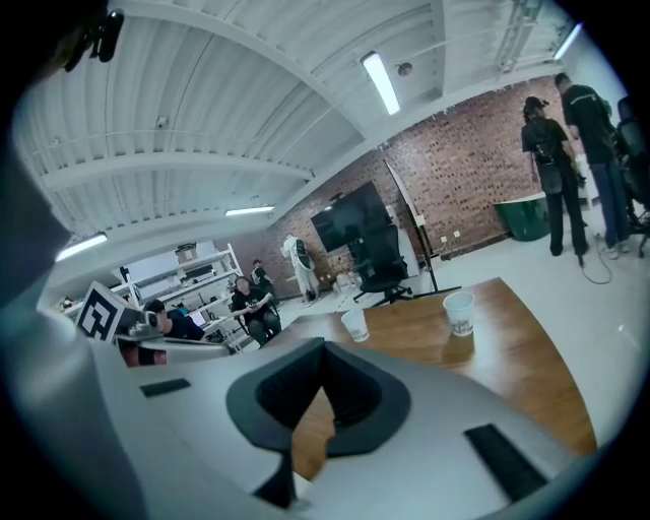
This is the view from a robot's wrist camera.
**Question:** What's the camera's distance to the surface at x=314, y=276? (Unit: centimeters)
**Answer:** Depth: 374.1 cm.

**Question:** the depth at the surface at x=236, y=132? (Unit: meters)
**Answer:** 1.477 m or so.

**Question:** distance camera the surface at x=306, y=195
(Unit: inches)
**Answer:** Approximately 139.0 in.

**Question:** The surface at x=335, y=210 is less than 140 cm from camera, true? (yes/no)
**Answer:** No

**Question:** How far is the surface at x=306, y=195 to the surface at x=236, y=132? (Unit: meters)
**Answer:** It comes to 2.171 m.

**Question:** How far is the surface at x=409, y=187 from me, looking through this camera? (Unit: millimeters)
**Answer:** About 2387 mm from the camera.

